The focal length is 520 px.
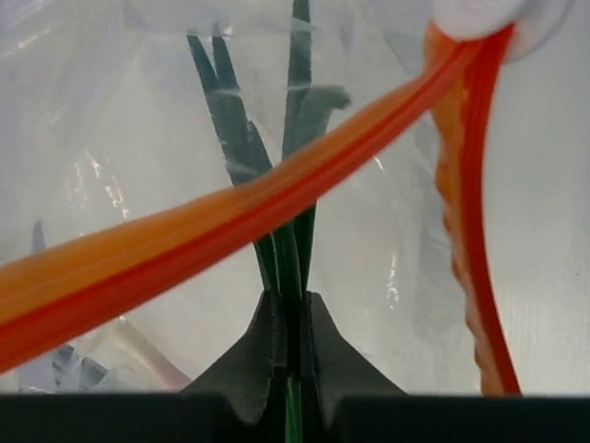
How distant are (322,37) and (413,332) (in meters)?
0.188

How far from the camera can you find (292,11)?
1.061ft

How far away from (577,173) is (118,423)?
24.1cm

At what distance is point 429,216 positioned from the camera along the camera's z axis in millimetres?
292

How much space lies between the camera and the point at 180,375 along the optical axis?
0.512 metres

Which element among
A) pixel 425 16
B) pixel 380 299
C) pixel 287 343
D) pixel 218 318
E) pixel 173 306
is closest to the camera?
pixel 287 343

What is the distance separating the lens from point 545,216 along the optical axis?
0.241 metres

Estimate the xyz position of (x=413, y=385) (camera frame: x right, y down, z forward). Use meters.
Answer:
(0.075, 0.104, 0.324)

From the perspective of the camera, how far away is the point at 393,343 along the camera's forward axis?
1.072 ft

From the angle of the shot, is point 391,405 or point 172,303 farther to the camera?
point 172,303

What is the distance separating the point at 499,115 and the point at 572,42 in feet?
0.139

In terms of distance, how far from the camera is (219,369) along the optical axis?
89 mm

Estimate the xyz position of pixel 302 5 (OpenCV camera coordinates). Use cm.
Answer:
(0.5, -13.1, 31.6)

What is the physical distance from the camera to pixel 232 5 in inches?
14.05

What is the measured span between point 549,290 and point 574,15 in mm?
124

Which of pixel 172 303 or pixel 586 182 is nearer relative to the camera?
pixel 586 182

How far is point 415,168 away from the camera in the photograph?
290 millimetres

